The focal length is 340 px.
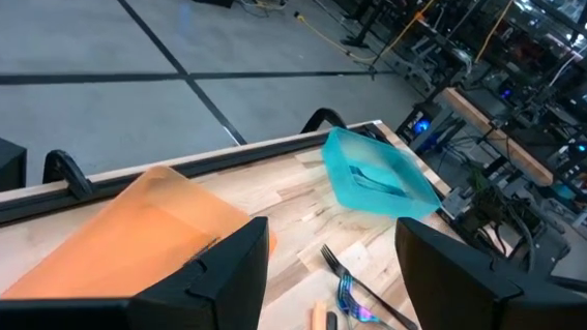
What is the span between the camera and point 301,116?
264.9cm

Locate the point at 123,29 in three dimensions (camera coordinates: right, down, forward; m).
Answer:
(-1.132, -0.903, 2.273)

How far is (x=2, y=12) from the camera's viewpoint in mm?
1831

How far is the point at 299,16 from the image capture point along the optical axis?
14.641ft

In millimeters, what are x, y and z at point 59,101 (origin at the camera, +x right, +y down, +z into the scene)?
(-1093, -294, 1589)

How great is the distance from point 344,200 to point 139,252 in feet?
1.280

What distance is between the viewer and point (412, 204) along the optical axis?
70.7 cm

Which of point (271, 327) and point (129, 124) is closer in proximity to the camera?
point (271, 327)

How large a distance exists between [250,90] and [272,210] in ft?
6.832

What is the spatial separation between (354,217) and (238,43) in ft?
8.766

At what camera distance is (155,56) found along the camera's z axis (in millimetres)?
2240

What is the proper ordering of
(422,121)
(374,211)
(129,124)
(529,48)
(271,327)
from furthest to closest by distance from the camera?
(529,48) > (422,121) > (129,124) > (374,211) > (271,327)

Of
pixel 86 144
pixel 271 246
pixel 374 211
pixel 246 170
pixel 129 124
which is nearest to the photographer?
pixel 271 246

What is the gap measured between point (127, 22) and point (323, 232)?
2.410 meters

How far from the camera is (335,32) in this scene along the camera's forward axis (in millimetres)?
4750

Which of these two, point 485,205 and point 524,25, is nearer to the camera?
point 485,205

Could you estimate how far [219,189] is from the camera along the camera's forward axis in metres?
0.543

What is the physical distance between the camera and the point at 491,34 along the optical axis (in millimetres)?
3910

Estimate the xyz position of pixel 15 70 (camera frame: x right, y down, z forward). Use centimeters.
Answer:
(-129.8, -43.8, 159.5)

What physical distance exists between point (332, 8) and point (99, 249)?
5616 mm

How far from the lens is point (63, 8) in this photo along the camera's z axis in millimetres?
2111

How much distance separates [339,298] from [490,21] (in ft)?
14.673
